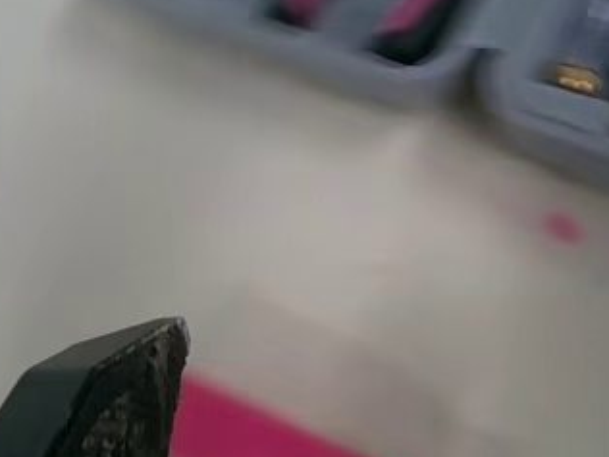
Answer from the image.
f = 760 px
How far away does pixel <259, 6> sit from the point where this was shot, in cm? 22.1 centimeters
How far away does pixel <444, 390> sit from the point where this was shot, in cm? 17.2 centimeters
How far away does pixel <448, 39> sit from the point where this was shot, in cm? 19.7 centimeters
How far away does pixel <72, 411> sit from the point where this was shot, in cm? 7.0 centimeters
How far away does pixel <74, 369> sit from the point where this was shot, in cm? 7.7 centimeters
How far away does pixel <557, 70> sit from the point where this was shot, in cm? 18.3 centimeters
